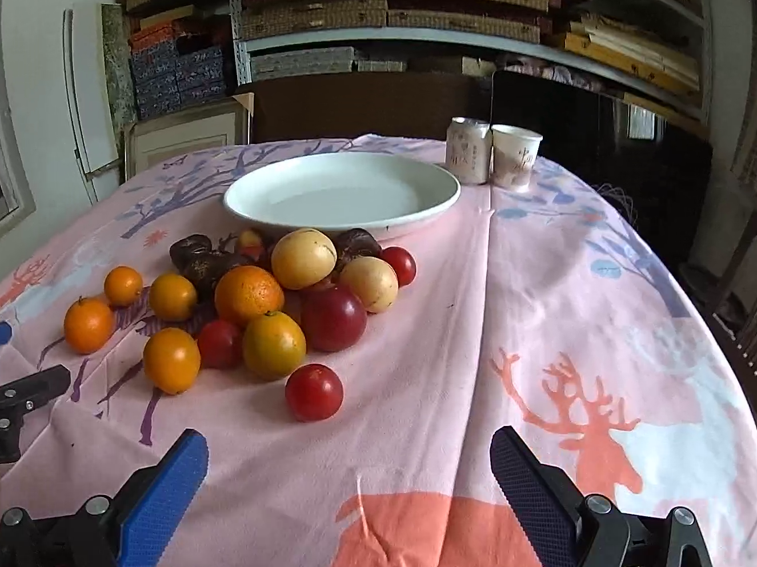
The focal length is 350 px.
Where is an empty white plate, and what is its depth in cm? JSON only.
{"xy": [343, 192], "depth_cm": 40.4}
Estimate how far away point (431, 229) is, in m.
0.33
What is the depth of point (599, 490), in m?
0.13
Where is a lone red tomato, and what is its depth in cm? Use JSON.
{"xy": [313, 391], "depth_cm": 16.9}
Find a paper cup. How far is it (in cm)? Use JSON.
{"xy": [516, 156], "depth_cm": 38.5}
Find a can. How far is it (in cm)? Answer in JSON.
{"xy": [469, 150], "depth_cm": 40.4}
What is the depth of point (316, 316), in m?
0.20
